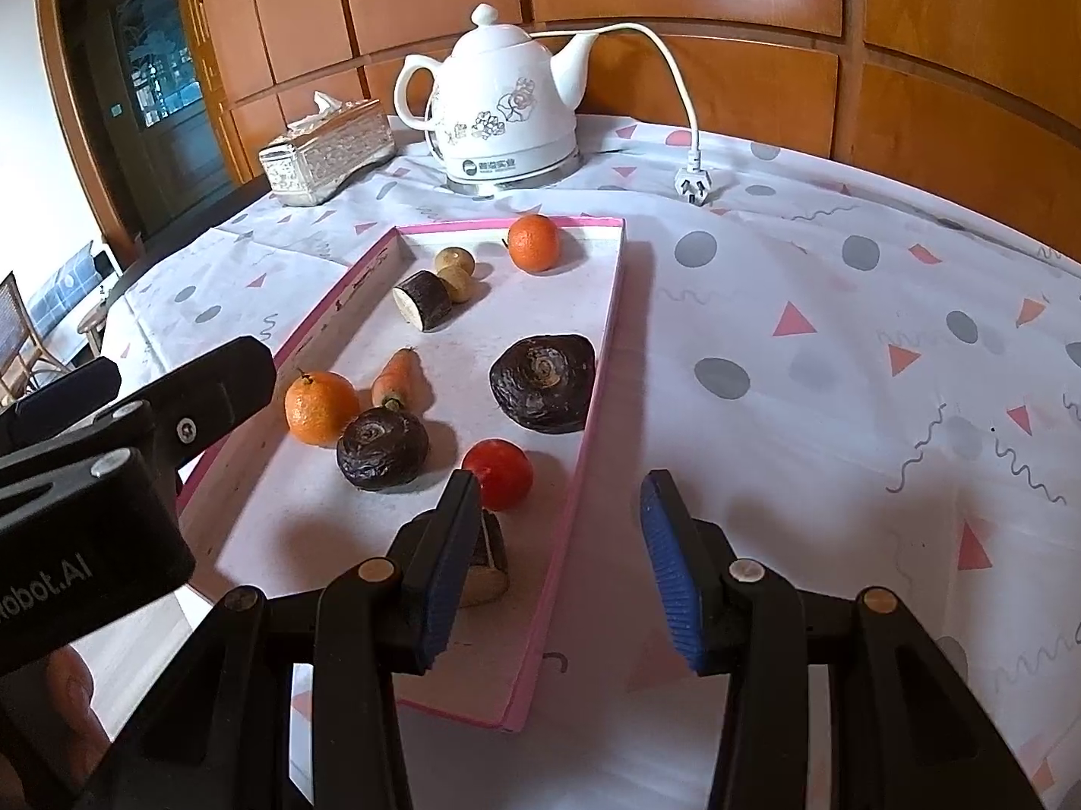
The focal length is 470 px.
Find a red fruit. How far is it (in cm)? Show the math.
Pixel: (500, 464)
Edges: (483, 440), (517, 504)
Size in pixels = √((517 - 483)² + (504 - 440)²) = 72 px
True size ≈ 2.9 cm
Depth = focal length · true size / size in pixels = 470 · 2.9 / 72 = 18.9 cm
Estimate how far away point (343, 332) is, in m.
0.290
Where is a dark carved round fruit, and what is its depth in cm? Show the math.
Pixel: (542, 379)
Edges: (491, 387), (593, 382)
Size in pixels = √((593 - 491)² + (387 - 382)²) = 102 px
True size ≈ 4.5 cm
Depth = focal length · true size / size in pixels = 470 · 4.5 / 102 = 20.7 cm
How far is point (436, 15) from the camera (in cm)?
52.3
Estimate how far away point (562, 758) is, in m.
0.112
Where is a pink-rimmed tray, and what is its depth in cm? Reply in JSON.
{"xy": [272, 516], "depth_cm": 18.9}
